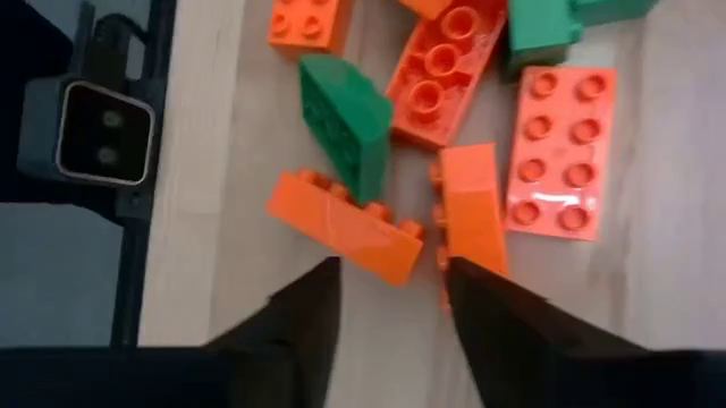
To get the tool pointing straight at the orange brick located at 447,51, which way do I go and by how much?
Right 0.023 m, then up 0.062 m

does the orange block located at 565,92 fall within 0.038 m of gripper tips
Return a boolean.
False

In 3D, how far are the fingertips from the green square block located at 346,109?
0.056 m

i need the depth for the orange brick located at 447,51
0.147 m

